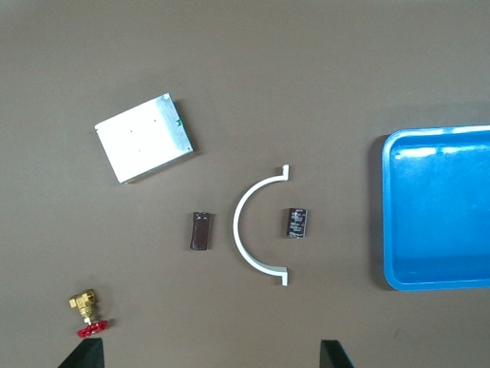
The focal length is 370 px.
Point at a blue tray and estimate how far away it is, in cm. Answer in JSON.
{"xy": [461, 183], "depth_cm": 61.8}
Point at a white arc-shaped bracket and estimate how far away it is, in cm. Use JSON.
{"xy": [279, 271], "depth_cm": 61.4}
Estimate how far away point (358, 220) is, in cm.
62.8
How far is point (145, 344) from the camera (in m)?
0.653
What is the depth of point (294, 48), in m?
0.605
